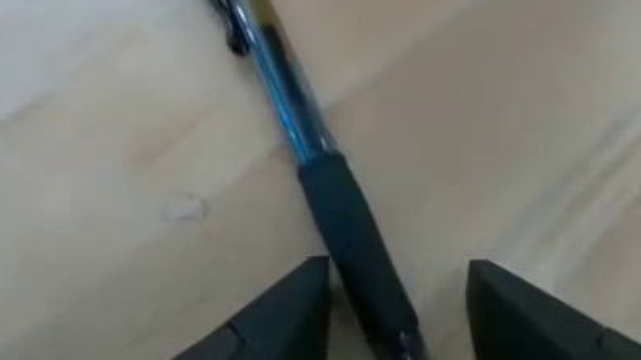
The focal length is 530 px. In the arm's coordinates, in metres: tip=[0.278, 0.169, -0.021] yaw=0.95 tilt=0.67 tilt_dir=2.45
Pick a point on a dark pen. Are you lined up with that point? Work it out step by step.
Dark pen: at (307, 166)
Going straight down, the gripper lands at: (407, 285)
Gap right in the picture ~ -0.020 m
Gap up in the picture ~ 0.020 m
Picture right, in the arm's axes = (cos(yaw), sin(yaw)) = (cos(0.95), sin(0.95)) = (0.582, 0.813)
Picture up, in the arm's axes = (-sin(yaw), cos(yaw)) = (-0.813, 0.582)
Move = gap right * picture right + gap up * picture up = -0.020 * (0.582, 0.813) + 0.020 * (-0.813, 0.582) = (-0.028, -0.005) m
Goal = tip + move = (0.278, 0.169) + (-0.028, -0.005) = (0.250, 0.164) m
Length of the move = sqrt((-0.028)**2 + (-0.005)**2) = 0.028 m
Lined up (within 0.02 m)? 0.028 >= 0.02, so no
